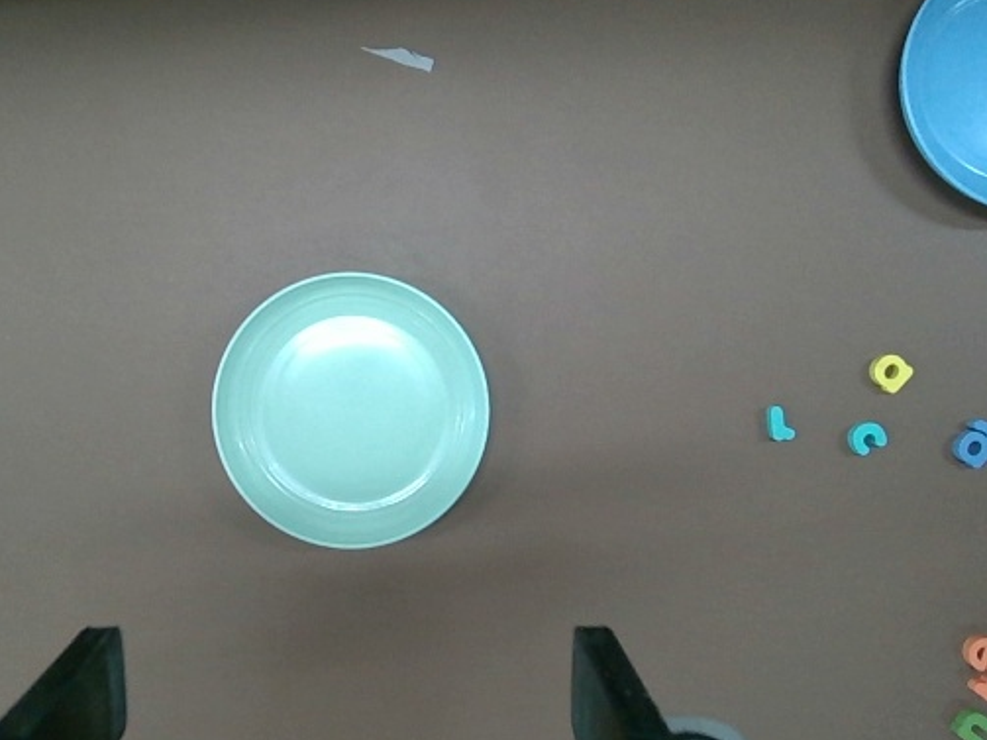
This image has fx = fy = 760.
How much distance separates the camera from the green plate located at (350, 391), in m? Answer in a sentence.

The depth of the green plate located at (350, 391) is 0.564 meters.

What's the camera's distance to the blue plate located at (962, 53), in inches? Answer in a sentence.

From the viewpoint of this photo, the blue plate located at (962, 53) is 21.7 inches away.

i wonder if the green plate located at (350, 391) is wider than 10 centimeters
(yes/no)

yes

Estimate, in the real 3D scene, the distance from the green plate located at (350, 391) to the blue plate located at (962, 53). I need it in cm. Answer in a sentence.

The Euclidean distance from the green plate located at (350, 391) to the blue plate located at (962, 53) measures 51.2 centimeters.

